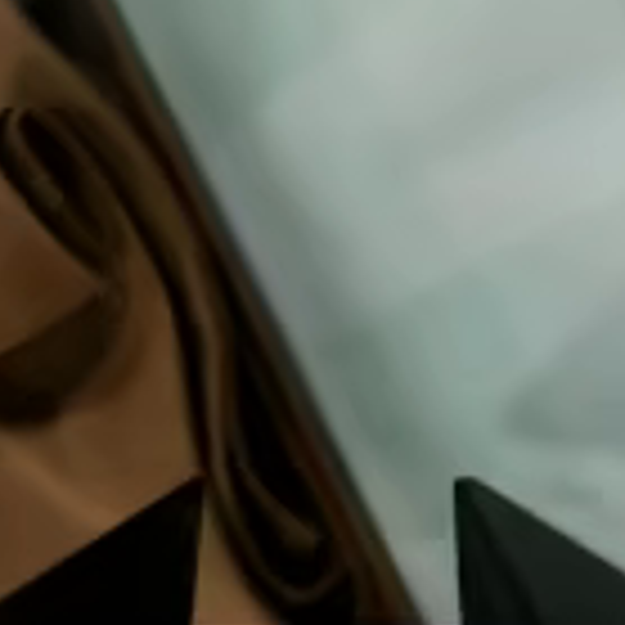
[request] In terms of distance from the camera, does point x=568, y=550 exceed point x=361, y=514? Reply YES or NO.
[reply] NO
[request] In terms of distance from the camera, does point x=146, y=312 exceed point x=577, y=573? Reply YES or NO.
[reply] YES
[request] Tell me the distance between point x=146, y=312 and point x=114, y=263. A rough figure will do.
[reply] ~0.01 m
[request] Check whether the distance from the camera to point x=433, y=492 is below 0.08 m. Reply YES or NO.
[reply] NO
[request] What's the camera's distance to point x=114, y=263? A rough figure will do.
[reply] ~0.20 m
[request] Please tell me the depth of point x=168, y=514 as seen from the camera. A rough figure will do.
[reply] ~0.17 m
